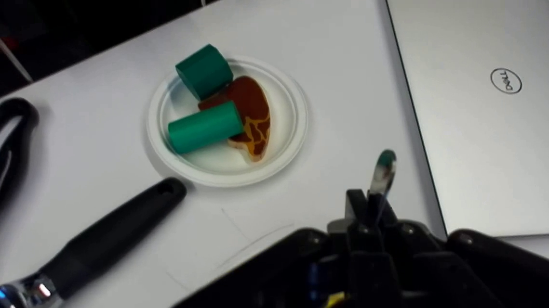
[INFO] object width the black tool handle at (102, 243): 33 mm
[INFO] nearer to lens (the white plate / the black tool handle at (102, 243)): the black tool handle
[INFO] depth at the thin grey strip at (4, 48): 310 mm
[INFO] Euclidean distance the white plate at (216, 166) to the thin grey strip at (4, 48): 209 mm
